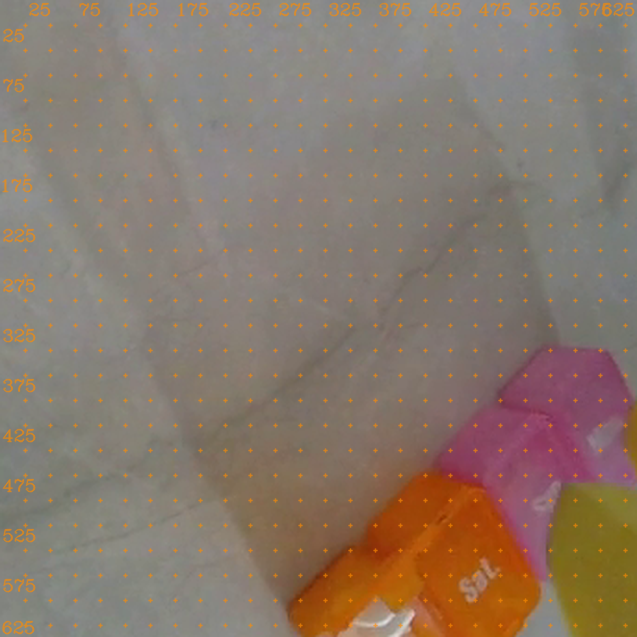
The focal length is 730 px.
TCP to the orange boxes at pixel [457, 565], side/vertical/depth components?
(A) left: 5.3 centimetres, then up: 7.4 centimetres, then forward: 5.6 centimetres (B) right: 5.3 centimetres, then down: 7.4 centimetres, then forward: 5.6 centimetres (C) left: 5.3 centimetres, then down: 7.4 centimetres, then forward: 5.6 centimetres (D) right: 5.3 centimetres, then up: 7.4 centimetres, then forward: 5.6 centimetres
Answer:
B
